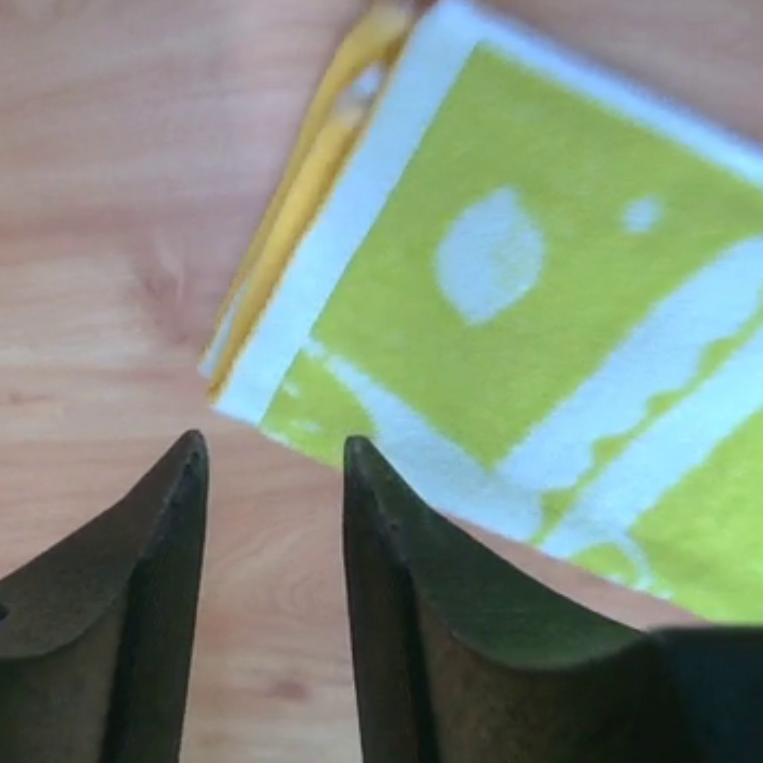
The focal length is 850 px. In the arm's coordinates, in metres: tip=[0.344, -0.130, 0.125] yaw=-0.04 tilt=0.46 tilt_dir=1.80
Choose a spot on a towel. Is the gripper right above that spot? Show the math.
Towel: at (612, 359)
Where the gripper would land: (322, 272)
Error right in the picture ≈ 0.085 m
Error up in the picture ≈ -0.025 m
Picture right, in the arm's axes = (cos(yaw), sin(yaw)) = (cos(-0.04), sin(-0.04)) = (0.999, -0.040)
Picture up, in the arm's axes = (-sin(yaw), cos(yaw)) = (0.040, 0.999)
Move = error right · picture right + error up · picture up = 0.085 · (0.999, -0.040) + (-0.025) · (0.040, 0.999) = (0.084, -0.028) m
New position = tip + move = (0.344, -0.130) + (0.084, -0.028) = (0.428, -0.158) m
Length of the move = √(0.084² + (-0.028)²) = 0.089 m
Lined up (within 0.02 m)? 0.089 ≥ 0.02, so no
